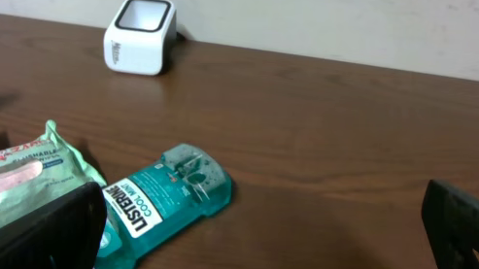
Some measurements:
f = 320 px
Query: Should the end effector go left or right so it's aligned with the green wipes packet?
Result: left
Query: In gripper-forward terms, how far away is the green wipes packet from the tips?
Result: 12 centimeters
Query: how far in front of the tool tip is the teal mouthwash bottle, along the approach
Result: 13 centimeters
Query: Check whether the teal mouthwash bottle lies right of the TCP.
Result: no
